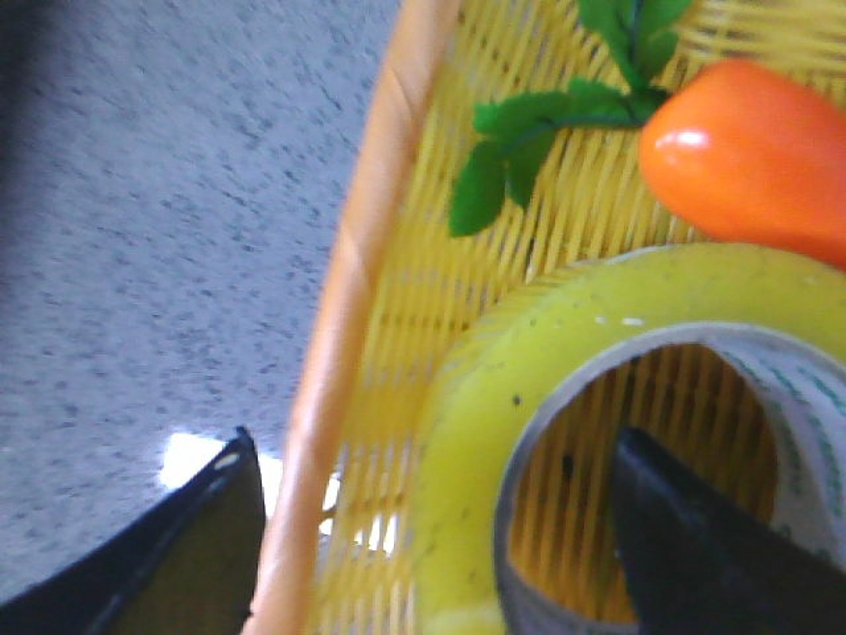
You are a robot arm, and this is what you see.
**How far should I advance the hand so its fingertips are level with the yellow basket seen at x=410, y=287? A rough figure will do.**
About 0.05 metres

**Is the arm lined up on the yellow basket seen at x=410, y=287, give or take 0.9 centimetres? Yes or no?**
No

